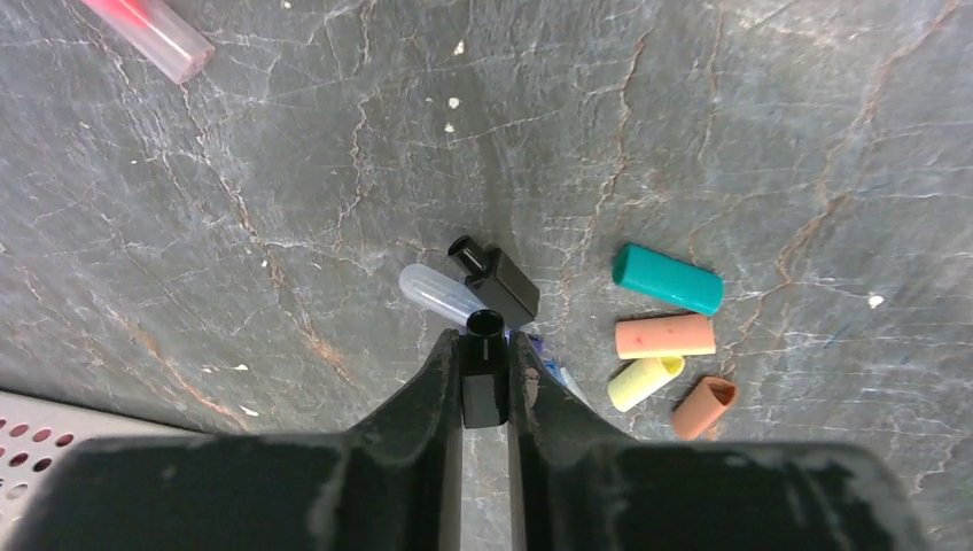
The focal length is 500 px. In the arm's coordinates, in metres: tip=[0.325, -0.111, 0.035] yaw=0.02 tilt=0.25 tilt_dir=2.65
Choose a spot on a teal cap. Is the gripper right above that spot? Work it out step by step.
Teal cap: at (646, 272)
Going straight down, the gripper lands at: (496, 309)
Error right in the image ≈ 0.042 m
Error up in the image ≈ 0.019 m
Image right, in the arm's axes = (cos(yaw), sin(yaw)) = (cos(0.02), sin(0.02)) = (1.000, 0.020)
Image up, in the arm's axes = (-sin(yaw), cos(yaw)) = (-0.020, 1.000)
Move = error right × image right + error up × image up = 0.042 × (1.000, 0.020) + 0.019 × (-0.020, 1.000) = (0.042, 0.020) m
Goal = tip + move = (0.325, -0.111) + (0.042, 0.020) = (0.367, -0.091) m
Distance to move = √(0.042² + 0.020²) = 0.047 m
Lined up (within 0.02 m)? 0.047 ≥ 0.02, so no
